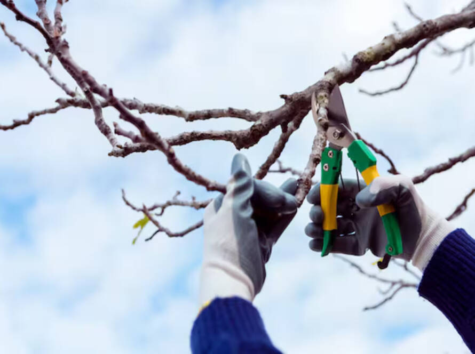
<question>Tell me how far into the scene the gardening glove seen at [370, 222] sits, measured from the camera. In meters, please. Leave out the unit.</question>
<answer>0.959</answer>
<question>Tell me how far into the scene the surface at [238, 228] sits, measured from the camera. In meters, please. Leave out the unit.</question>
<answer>0.787</answer>
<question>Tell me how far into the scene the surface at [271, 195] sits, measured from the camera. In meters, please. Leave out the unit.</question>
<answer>0.812</answer>
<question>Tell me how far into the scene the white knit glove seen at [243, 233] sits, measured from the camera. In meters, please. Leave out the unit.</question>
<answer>0.788</answer>
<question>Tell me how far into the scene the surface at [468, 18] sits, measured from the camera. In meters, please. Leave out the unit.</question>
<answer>1.112</answer>
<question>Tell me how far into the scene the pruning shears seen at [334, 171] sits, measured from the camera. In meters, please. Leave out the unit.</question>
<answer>0.934</answer>
